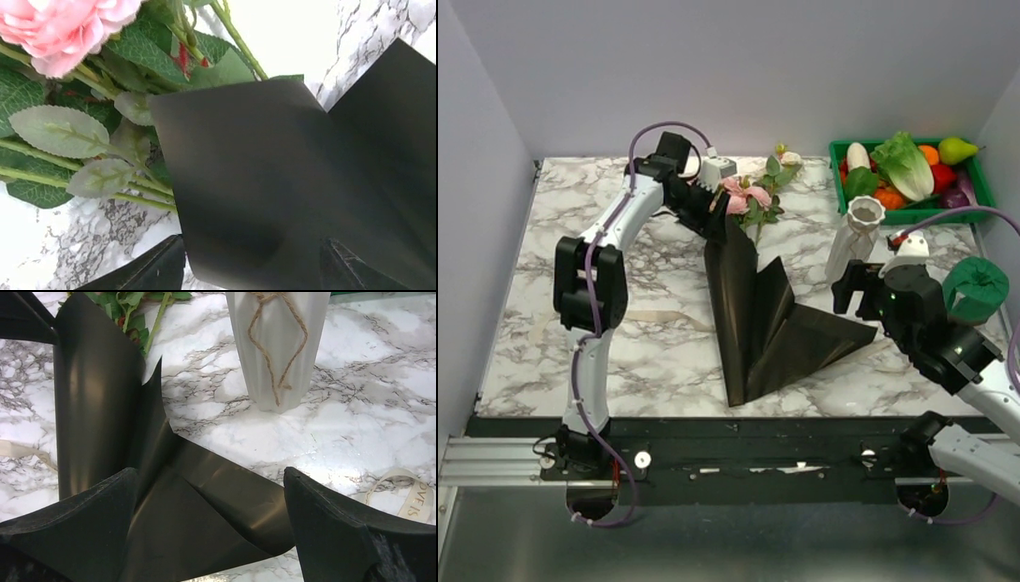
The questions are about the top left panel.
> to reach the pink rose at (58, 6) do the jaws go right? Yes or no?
no
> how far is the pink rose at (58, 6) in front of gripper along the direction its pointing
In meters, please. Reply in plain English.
The along-axis distance from the fingertips to the pink rose at (58, 6) works out to 0.047 meters.
